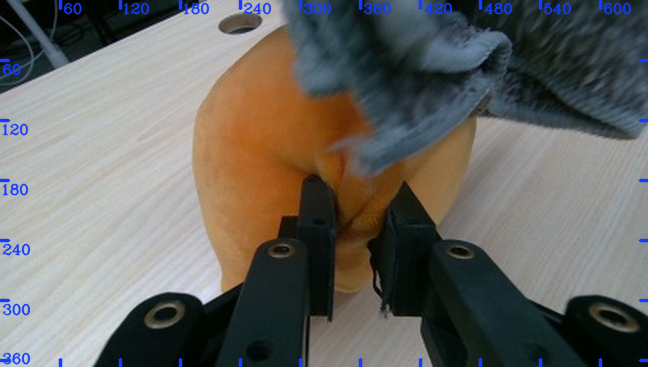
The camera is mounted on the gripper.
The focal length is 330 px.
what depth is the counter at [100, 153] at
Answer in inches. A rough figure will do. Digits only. 10
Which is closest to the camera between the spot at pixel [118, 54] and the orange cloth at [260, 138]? orange cloth at [260, 138]
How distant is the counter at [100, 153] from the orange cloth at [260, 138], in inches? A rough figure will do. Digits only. 9
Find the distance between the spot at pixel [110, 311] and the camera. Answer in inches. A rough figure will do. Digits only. 7
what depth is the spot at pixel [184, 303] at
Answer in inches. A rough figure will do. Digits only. 2
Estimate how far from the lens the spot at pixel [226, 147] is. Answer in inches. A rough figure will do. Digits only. 4
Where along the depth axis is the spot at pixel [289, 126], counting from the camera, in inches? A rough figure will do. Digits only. 4
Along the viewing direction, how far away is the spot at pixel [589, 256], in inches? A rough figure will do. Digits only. 7
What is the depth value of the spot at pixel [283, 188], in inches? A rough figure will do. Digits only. 4
